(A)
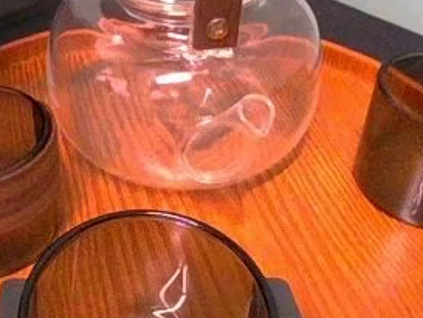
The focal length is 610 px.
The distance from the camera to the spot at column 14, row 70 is 37.6 centimeters.
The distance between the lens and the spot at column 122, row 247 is 18.9 centimeters.
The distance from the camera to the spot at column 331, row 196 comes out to 31.1 centimeters.
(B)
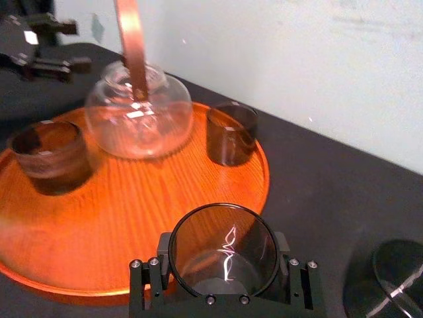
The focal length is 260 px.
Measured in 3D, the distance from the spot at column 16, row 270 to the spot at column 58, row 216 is 6.1 centimeters.
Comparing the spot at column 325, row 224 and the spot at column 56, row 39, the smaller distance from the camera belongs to the spot at column 325, row 224.
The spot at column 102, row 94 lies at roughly 31.7 centimeters from the camera.
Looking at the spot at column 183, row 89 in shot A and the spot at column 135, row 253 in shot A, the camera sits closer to the spot at column 135, row 253 in shot A.
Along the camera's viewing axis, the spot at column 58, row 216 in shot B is 26.9 centimeters out.
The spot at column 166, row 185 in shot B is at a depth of 30.7 centimeters.
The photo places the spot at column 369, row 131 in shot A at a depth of 29.7 centimeters.
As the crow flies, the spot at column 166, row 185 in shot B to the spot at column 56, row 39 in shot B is 88.9 centimeters.
